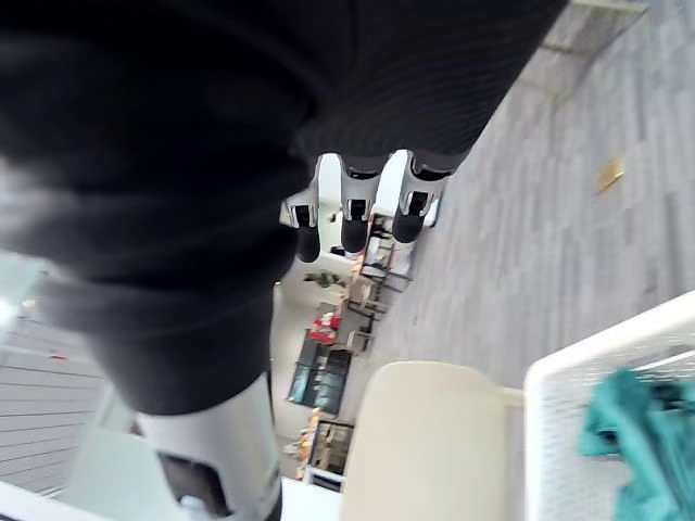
Would you say pixel [528, 443] sits under 30 centimetres away from the camera?
(A) Yes (B) No
(B) No
Find the distance between pixel [674, 269] and the camera.
(A) 153.2 centimetres (B) 82.2 centimetres
(B) 82.2 centimetres
How far away from the viewer does pixel [608, 485] sit?
(A) 3.8 centimetres (B) 16.7 centimetres (C) 34.9 centimetres (D) 8.0 centimetres
(C) 34.9 centimetres
Pixel [306, 167] nearer to the lens than pixel [652, 218]?
(A) No (B) Yes
(B) Yes
Check whether the distance from the camera to pixel [630, 144] exceeds 200 centimetres.
(A) Yes (B) No
(B) No
